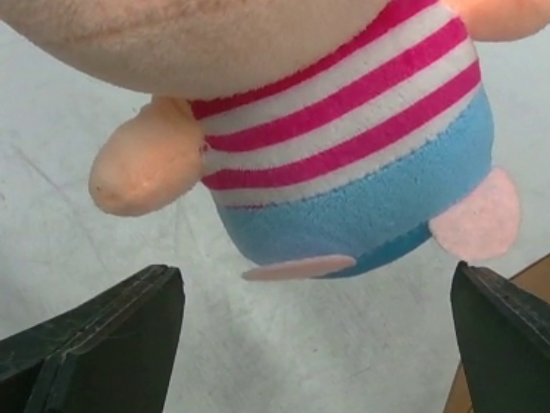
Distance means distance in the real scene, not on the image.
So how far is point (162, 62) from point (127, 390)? Approx. 6.5 centimeters.
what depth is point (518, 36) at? Approx. 14.6 centimeters.
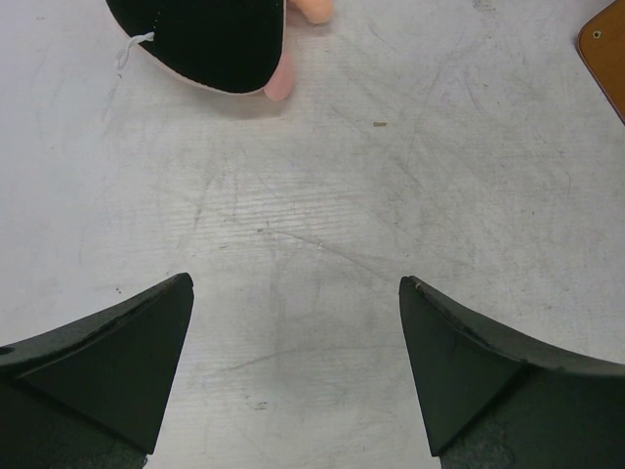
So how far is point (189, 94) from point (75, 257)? Approx. 14.9 centimeters.
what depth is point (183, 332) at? Approx. 14.1 centimeters.
